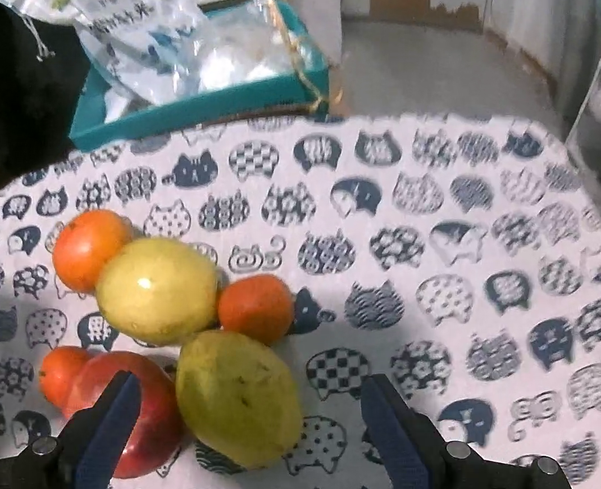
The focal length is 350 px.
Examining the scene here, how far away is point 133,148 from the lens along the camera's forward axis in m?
0.290

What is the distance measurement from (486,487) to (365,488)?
13.5cm

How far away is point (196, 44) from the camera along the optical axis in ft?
1.314

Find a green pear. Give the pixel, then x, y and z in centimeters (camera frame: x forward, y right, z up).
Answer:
[238, 400], at (14.3, -2.7, -7.0)

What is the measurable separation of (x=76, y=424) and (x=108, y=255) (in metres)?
0.161

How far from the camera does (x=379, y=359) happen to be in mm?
209

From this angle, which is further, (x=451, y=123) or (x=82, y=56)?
(x=82, y=56)

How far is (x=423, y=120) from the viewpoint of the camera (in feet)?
0.948

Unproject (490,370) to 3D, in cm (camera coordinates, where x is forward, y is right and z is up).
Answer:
(19.4, 12.9, -7.7)

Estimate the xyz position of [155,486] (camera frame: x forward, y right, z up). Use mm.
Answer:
(162, -86, -149)

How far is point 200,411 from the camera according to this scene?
144 mm

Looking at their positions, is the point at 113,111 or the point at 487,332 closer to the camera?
the point at 487,332

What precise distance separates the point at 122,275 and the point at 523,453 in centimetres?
27.6

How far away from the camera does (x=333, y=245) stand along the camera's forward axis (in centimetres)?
25.3

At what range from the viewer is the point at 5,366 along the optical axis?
19.3cm

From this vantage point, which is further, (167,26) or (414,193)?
(167,26)

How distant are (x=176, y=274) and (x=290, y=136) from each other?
0.161m

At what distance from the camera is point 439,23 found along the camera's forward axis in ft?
4.238
